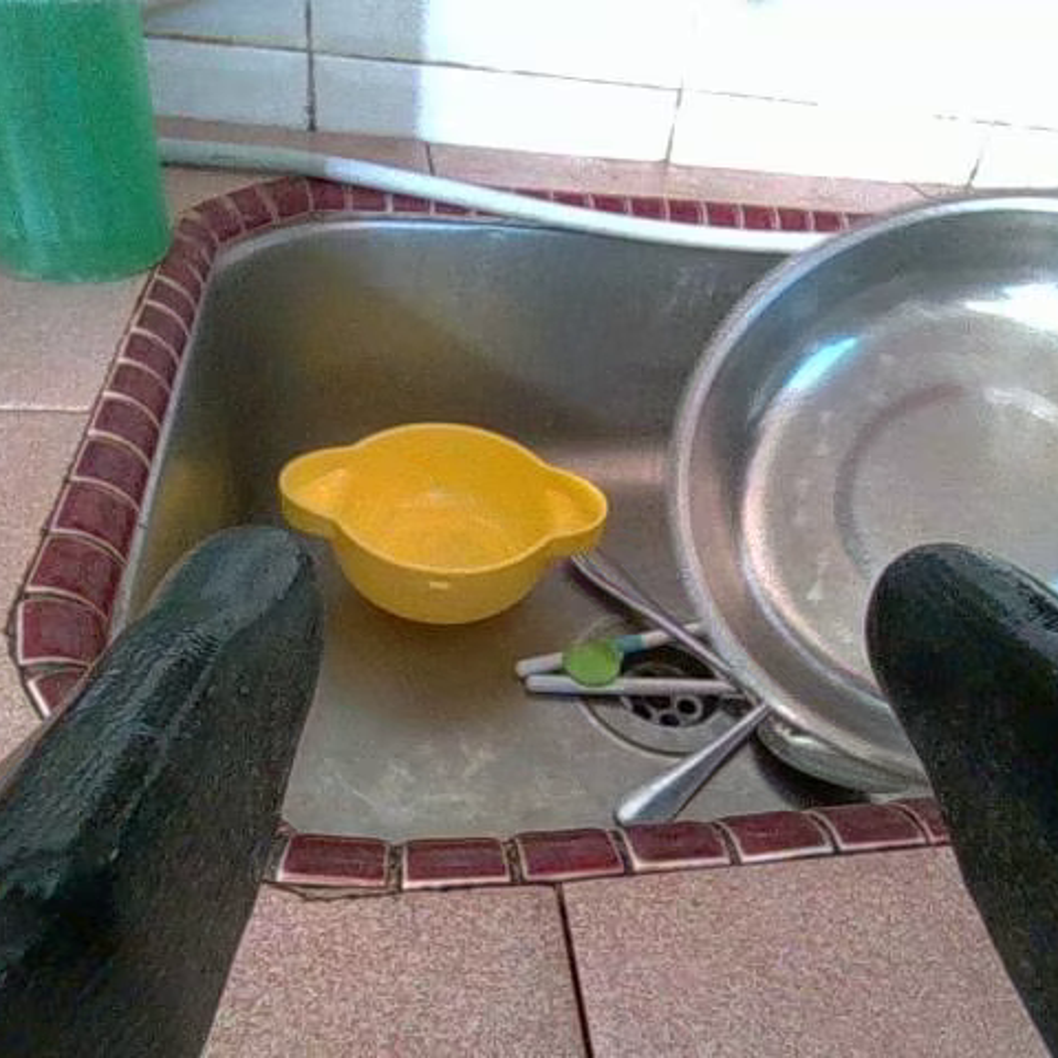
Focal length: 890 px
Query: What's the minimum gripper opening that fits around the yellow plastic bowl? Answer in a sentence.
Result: The physical width of the yellow plastic bowl comes out to 11.8 centimeters.
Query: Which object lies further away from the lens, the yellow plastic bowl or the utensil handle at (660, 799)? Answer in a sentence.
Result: Of the yellow plastic bowl and the utensil handle at (660, 799), the one sitting further away is the yellow plastic bowl.
